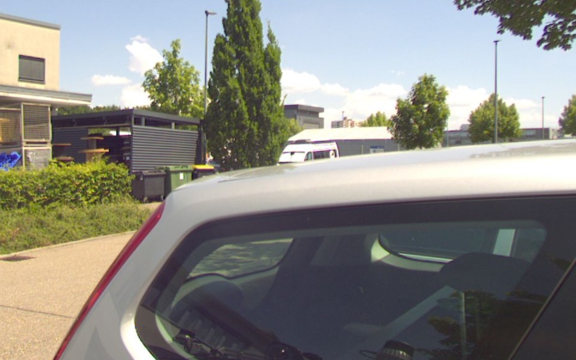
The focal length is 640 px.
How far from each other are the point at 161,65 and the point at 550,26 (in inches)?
1010

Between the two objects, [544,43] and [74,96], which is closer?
[544,43]

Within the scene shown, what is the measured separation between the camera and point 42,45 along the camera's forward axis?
3221 cm

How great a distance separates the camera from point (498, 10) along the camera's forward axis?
11.5 m

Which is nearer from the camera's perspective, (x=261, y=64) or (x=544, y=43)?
(x=544, y=43)

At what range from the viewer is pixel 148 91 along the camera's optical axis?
34124mm

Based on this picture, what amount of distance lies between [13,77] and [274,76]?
45.5 ft

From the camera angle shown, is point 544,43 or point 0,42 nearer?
point 544,43

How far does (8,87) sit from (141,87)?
331 inches

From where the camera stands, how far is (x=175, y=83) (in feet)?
108

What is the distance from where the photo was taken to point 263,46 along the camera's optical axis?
28.0m

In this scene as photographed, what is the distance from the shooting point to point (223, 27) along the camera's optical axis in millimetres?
27482

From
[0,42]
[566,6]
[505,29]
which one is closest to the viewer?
[566,6]

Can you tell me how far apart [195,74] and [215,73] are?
683cm

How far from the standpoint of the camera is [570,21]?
11071 mm

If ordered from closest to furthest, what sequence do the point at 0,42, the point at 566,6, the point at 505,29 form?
the point at 566,6 < the point at 505,29 < the point at 0,42

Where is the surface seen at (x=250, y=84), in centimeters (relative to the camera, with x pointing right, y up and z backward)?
(-157, 384, -2657)

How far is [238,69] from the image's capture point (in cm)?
2667

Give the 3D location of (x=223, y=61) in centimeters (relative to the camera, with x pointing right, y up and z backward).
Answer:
(-273, 485, -2676)

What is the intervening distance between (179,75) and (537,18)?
999 inches

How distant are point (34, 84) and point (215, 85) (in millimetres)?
11116

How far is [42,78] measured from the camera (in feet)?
106

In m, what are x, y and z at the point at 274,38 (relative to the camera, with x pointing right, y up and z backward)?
(-0.59, 5.80, -27.14)
